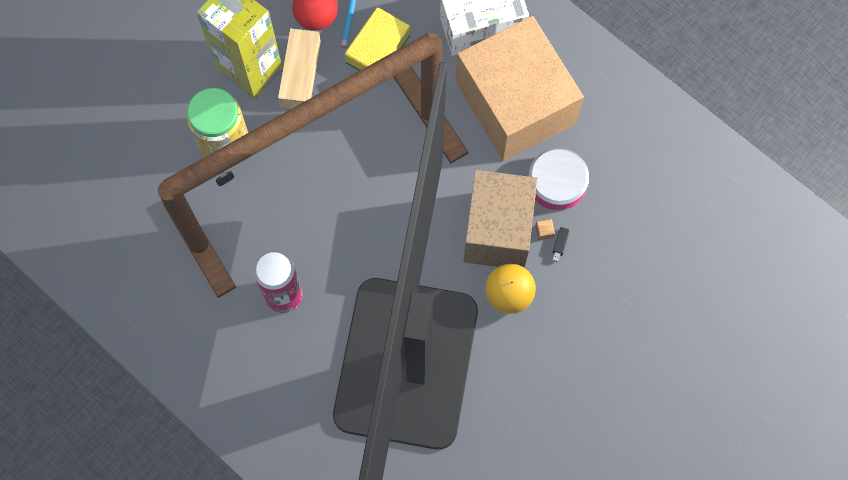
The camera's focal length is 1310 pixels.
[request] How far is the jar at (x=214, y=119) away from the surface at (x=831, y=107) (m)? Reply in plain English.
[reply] Straight line: 1.57 m.
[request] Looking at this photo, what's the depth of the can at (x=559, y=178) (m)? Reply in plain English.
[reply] The depth is 1.84 m.
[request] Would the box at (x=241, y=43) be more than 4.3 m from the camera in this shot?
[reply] Nope
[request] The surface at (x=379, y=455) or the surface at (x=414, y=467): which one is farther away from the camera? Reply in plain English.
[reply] I think the surface at (x=414, y=467).
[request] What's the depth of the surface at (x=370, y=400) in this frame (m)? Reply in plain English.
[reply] 1.77 m from the camera.
